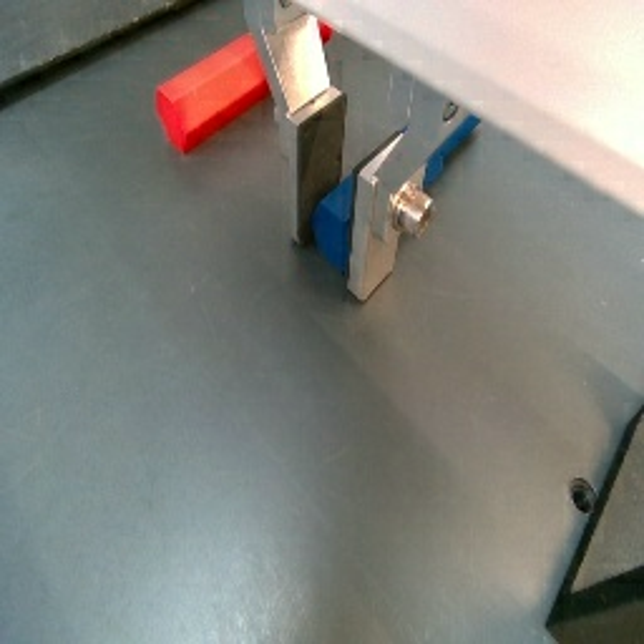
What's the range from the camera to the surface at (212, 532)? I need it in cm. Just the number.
10.7
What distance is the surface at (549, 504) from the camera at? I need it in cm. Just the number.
11.1
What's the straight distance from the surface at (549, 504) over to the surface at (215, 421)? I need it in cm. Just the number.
10.0
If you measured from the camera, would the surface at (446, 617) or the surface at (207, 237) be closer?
surface at (446, 617)
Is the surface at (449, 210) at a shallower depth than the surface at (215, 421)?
No.
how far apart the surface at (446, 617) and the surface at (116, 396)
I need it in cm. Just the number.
10.7
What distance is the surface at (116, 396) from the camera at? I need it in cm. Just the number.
12.5
